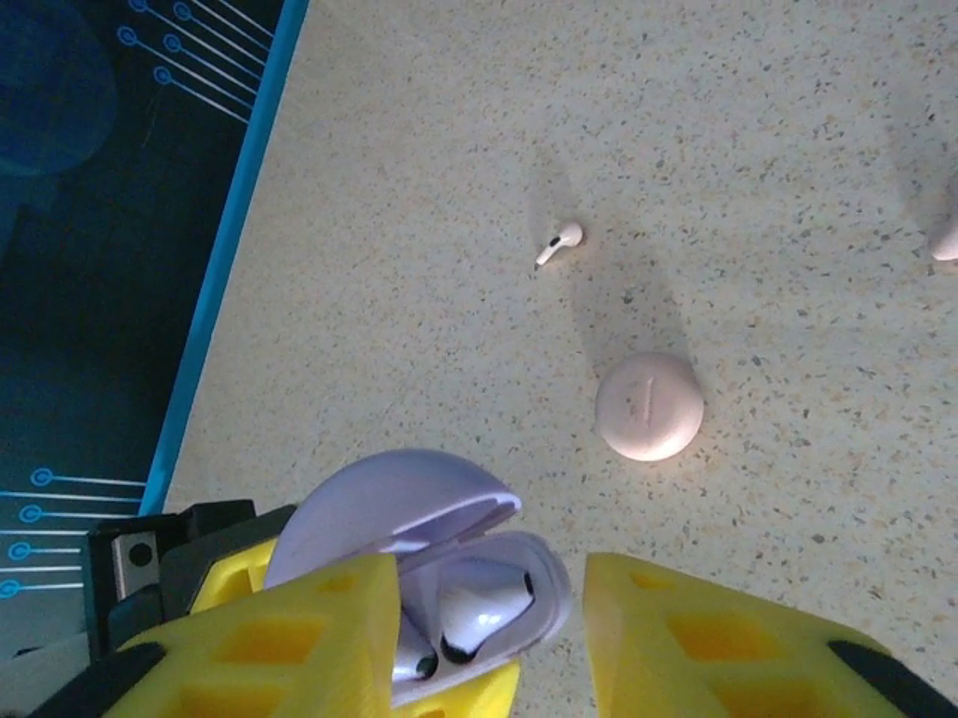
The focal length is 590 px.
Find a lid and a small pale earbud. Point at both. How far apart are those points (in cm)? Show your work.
Lid: pixel (400, 501), depth: about 9.5 cm
Small pale earbud: pixel (416, 661), depth: about 9.8 cm
Offset in the image plane: about 2.8 cm
Depth offset = 9.8 - 9.5 = 0.3 cm
Distance = sqrt(offset in the image plane^2 + depth offset^2) = sqrt(2.8^2 + 0.3^2) = 2.8 cm
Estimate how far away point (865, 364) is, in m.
0.22
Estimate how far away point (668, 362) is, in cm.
25.8
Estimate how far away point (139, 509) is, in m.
0.65
